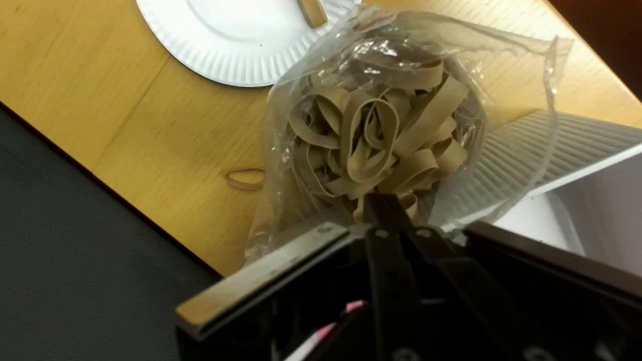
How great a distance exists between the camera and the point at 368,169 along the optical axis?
22.4 cm

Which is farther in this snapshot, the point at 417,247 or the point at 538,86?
the point at 538,86

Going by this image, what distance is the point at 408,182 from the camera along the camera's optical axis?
233 mm

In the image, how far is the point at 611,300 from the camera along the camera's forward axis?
0.319 ft

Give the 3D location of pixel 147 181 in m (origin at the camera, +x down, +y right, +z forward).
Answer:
(0.001, -0.206, 0.438)

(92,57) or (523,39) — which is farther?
(92,57)

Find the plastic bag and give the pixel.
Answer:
[386,48]

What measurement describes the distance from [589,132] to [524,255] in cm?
20.4

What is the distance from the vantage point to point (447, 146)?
0.230m

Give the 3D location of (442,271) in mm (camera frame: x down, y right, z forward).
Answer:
(26, 35, 105)

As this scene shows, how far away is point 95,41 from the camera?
38.9 centimetres

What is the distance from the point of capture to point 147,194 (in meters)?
0.443

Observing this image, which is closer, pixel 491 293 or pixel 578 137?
pixel 491 293

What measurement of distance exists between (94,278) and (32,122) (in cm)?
19.7

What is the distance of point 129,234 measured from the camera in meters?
0.453

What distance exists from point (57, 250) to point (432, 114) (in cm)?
41.2

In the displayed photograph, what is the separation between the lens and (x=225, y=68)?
0.373 m

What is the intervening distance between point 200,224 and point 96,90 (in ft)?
0.619
